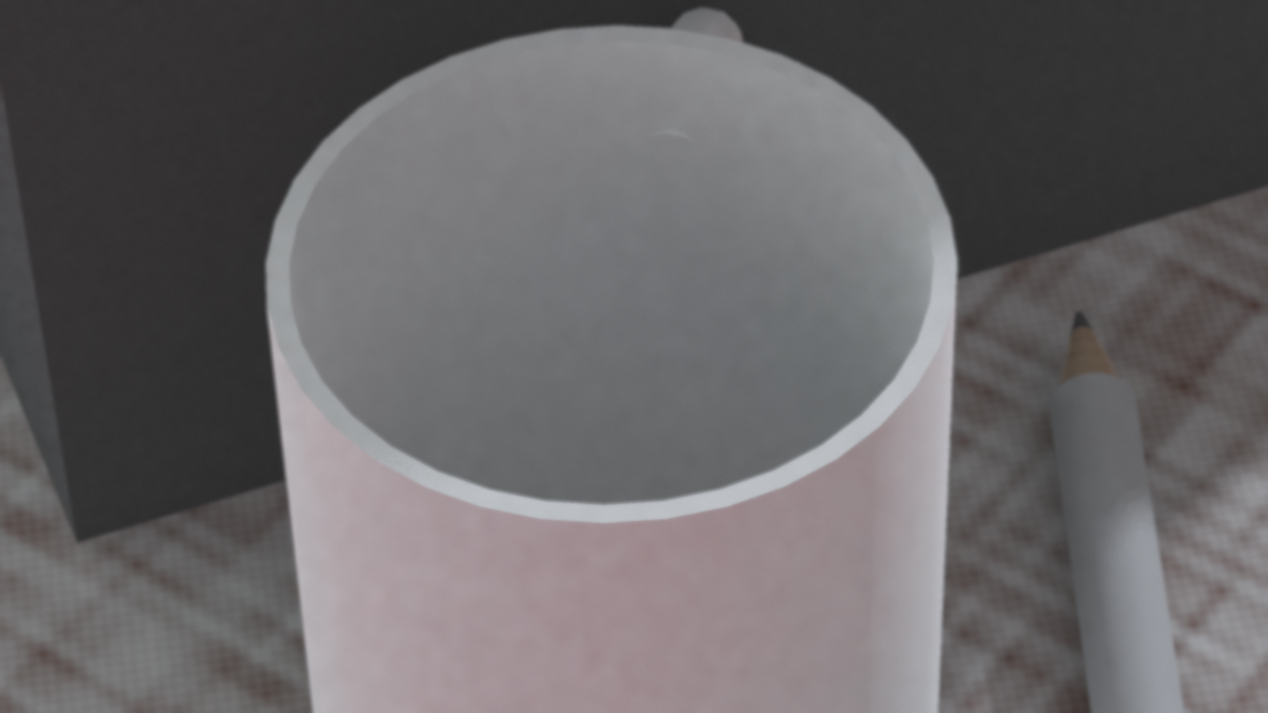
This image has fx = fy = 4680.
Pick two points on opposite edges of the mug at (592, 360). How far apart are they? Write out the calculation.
Real span ≈ 8.9 cm
Edge pixels: (273, 360), (951, 360)
Span in pixels = 951 − 273 = 678 px
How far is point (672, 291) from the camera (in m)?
0.69
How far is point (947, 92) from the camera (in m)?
0.73
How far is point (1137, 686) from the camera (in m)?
0.69
